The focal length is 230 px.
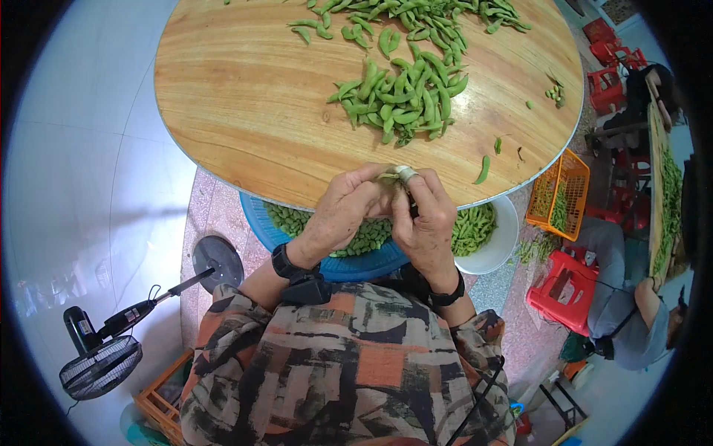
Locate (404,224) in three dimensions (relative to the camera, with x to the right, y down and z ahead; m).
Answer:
(0.057, 0.012, 0.250)

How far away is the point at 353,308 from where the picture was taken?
0.948 feet

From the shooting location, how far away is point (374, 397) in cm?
17.2

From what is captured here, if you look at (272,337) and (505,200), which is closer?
(272,337)

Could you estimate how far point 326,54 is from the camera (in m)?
0.298

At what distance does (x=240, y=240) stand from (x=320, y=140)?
3.439 feet

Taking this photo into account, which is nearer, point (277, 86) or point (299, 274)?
point (299, 274)

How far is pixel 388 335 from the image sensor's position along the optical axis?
0.255 meters

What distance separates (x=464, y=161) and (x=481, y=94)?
12.3 cm

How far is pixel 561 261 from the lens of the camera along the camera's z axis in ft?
2.948

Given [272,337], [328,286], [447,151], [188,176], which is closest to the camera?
[272,337]

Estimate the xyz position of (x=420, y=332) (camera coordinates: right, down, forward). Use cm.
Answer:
(8.9, 15.5, 26.1)

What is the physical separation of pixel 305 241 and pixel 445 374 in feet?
0.761

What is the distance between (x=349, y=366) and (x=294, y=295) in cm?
11.7

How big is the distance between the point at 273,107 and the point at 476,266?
2.617ft

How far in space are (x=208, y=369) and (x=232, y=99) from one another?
1.316ft

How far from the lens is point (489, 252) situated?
800 mm

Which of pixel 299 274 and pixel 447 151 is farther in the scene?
pixel 447 151

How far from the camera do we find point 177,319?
1239mm

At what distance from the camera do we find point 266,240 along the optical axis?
1.263 ft

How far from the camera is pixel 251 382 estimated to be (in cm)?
17.0

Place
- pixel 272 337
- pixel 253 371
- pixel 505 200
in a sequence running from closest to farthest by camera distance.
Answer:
1. pixel 253 371
2. pixel 272 337
3. pixel 505 200

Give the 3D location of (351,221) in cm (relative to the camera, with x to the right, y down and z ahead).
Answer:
(-0.2, 0.9, 24.3)
